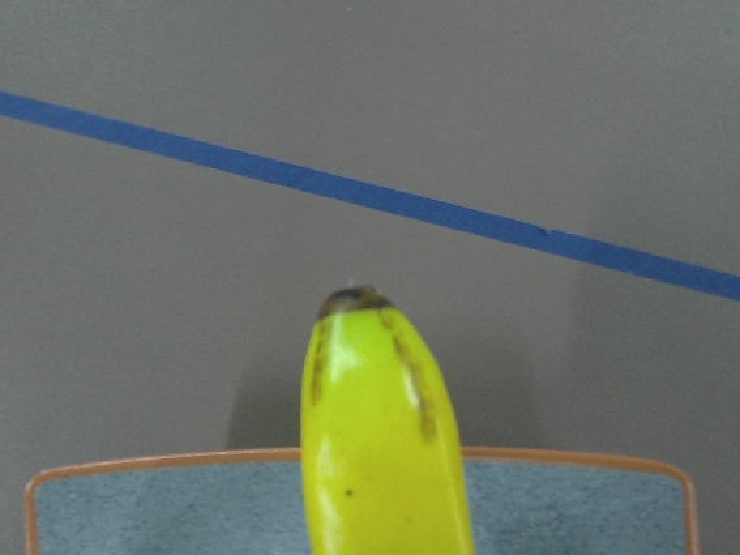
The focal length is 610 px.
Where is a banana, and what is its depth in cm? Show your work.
Pixel: (388, 519)
Opposite edges: (303, 472), (460, 451)
Size in pixels = √((460 - 303)² + (472 - 451)²) = 158 px
True size ≈ 3.7 cm
Depth = focal length × true size / size in pixels = 610 × 3.7 / 158 = 14.3 cm
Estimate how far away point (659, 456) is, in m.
0.241
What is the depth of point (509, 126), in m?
0.251
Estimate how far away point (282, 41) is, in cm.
25.9
